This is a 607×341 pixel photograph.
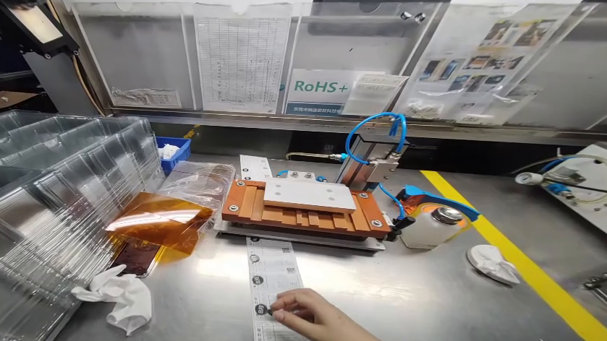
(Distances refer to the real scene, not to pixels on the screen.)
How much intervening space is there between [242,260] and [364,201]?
293 mm

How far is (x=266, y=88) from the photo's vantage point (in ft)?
1.990

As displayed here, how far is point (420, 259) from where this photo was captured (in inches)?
20.74

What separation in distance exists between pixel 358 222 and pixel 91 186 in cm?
45.8

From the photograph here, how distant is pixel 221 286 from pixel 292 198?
0.786 ft

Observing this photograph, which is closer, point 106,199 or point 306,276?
point 106,199

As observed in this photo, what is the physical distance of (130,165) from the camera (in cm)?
36.5

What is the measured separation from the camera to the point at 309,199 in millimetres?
447

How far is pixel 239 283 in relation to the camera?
367mm

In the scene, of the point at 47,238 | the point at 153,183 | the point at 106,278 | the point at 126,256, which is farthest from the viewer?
the point at 153,183

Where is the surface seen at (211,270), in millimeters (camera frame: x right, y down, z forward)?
(-163, 244, 374)

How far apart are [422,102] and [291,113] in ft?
1.022

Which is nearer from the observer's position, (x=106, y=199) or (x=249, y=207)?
(x=106, y=199)

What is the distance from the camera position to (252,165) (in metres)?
0.716

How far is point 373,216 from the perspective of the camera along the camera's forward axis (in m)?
0.477

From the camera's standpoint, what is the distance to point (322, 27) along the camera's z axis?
1.769 ft

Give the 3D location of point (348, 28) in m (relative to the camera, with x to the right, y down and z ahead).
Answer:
(0.083, -0.388, 0.543)

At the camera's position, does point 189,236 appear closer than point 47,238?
No

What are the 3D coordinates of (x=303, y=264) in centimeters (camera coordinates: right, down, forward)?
(0.0, 24.0, 44.1)

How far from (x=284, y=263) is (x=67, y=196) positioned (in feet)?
1.256

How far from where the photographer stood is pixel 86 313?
25.7cm

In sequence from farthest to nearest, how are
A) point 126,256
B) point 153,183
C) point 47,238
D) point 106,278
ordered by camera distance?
point 153,183, point 126,256, point 106,278, point 47,238

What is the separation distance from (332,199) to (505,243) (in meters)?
0.422
